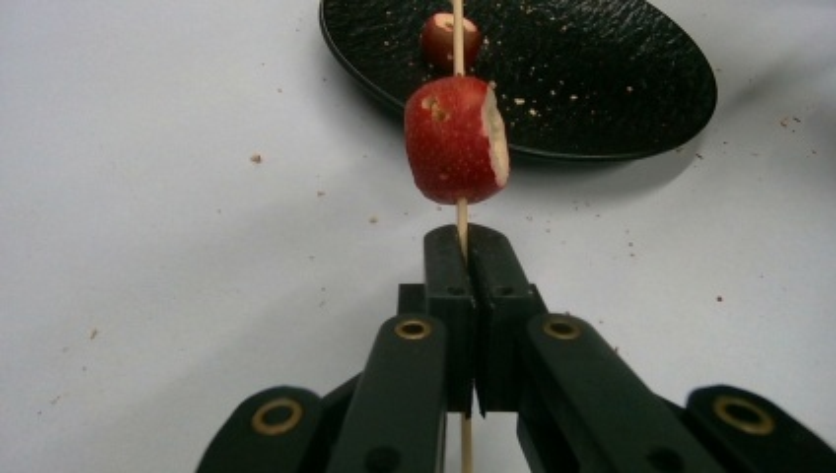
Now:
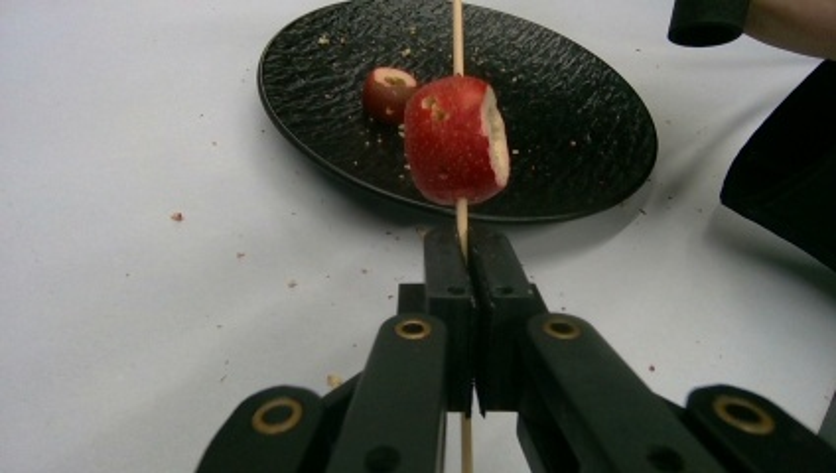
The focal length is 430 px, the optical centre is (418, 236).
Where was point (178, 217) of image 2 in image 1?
[257, 159]
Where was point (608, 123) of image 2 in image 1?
[663, 69]
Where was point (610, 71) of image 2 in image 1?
[662, 18]
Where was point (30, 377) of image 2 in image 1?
[150, 299]
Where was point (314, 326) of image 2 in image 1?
[399, 257]
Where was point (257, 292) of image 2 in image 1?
[341, 227]
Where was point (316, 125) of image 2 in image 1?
[381, 69]
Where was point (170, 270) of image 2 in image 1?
[258, 207]
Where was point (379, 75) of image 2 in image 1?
[439, 20]
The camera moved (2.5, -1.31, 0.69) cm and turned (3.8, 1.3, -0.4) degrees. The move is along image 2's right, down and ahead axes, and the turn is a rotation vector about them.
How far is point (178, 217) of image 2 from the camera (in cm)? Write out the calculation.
Same point in image 1: (257, 159)
Lens distortion: small
With the camera's turn undone = (257, 159) rotated by (-3.8, -1.3, 0.4) degrees = (248, 186)
Parallax in x = 248 - 178 = 70 px
Pixels from centre = 248 - 418 = -170 px
Depth = (focal length * move right - pixels from centre * move ahead) / parallax = (430 * 2.5 - (-170) * 0.69) / 70 = (1075 - (-117.3)) / 70 = 1192.3 / 70 = 17.0 cm
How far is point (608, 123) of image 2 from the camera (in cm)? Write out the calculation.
Same point in image 1: (663, 69)
Lens distortion: small
With the camera's turn undone = (663, 69) rotated by (-3.8, -1.3, 0.4) degrees = (646, 104)
Parallax in x = 646 - 608 = 38 px
Pixels from centre = 646 - 418 = 228 px
Depth = (focal length * move right - pixels from centre * move ahead) / parallax = (430 * 2.5 - 228 * 0.69) / 38 = (1075 - 157.32) / 38 = 917.68 / 38 = 24.1 cm
